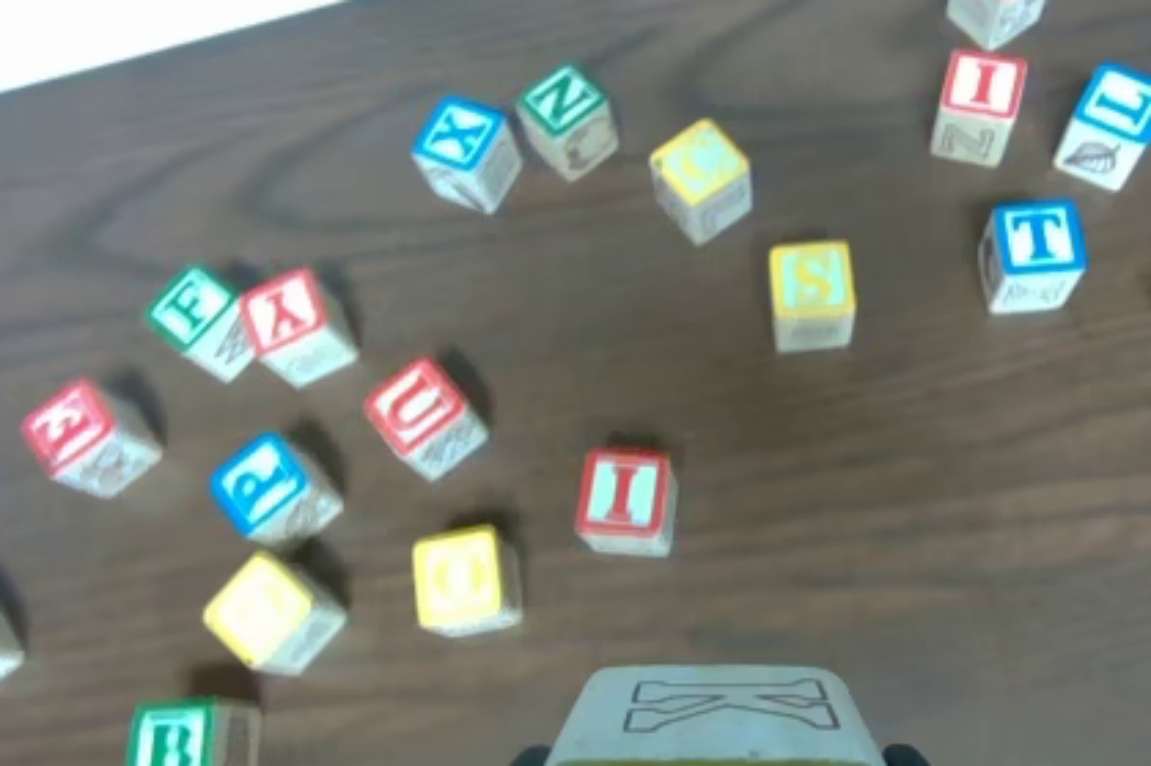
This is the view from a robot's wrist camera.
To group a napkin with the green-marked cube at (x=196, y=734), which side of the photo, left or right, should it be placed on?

left

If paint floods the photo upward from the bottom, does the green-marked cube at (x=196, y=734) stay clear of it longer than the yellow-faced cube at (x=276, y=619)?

no

